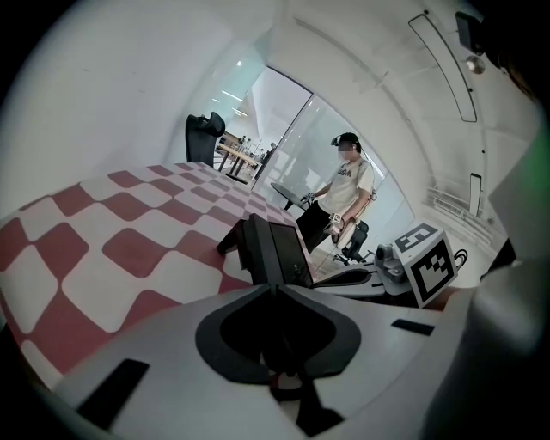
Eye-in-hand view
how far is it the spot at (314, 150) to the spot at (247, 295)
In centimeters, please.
247.4 cm.
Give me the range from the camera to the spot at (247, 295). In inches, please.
3.3 in.
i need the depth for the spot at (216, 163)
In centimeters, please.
303.8 cm.
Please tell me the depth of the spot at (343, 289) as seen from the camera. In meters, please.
0.149 m.
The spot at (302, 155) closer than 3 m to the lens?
Yes.
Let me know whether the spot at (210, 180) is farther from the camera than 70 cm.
No.
